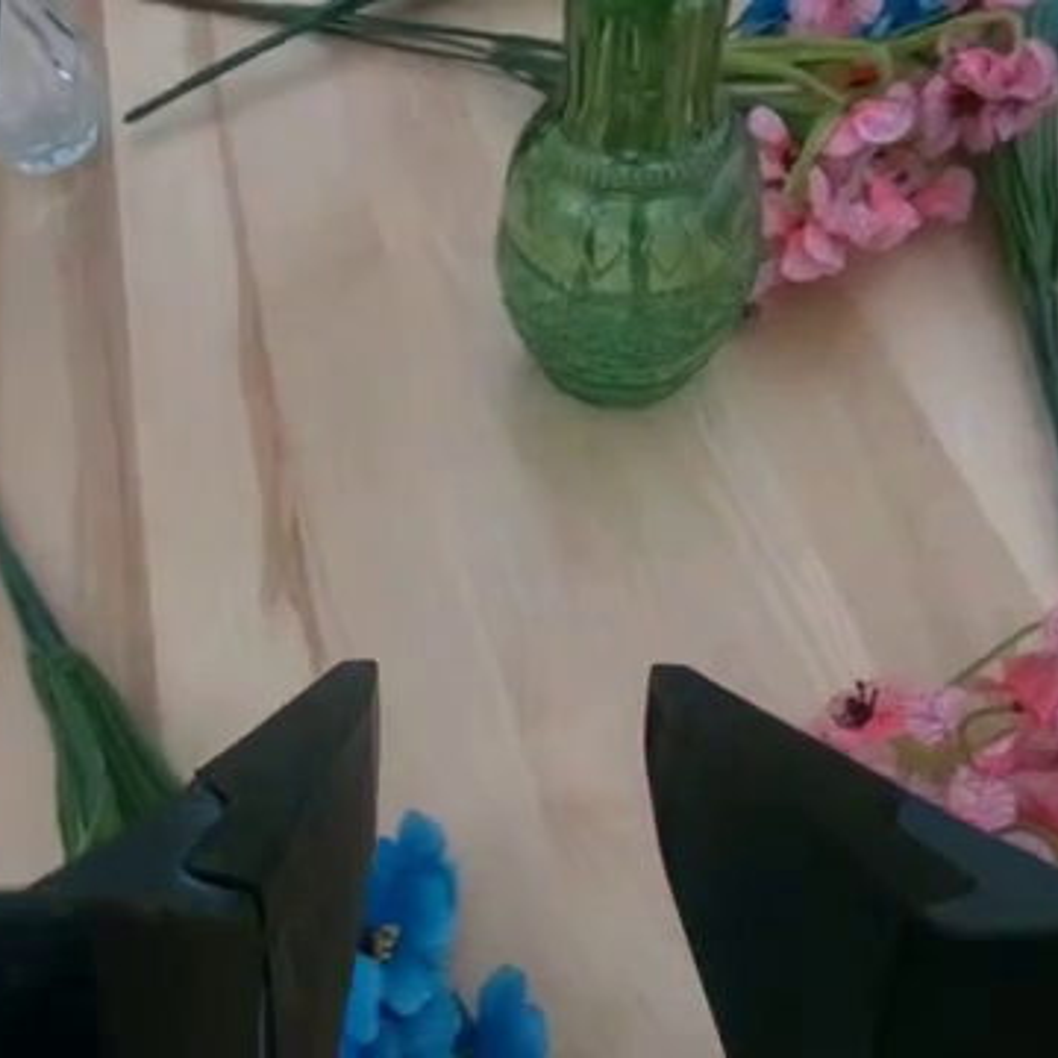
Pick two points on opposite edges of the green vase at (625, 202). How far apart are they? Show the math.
Actual size ≈ 6.3 cm
Opposite edges: (504, 202), (756, 202)
Size in the image = 756 - 504 = 252 px
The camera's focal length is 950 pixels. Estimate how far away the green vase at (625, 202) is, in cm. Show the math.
Distance from the camera = focal length · actual size / size in the image = 950 · 6.3 / 252 = 23.8 cm
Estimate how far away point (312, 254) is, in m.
0.34
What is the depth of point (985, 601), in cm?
24.8
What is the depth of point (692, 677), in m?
0.10
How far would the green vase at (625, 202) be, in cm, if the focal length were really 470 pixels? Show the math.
Distance from the camera = focal length · actual size / size in the image = 470 · 6.3 / 252 = 11.8 cm
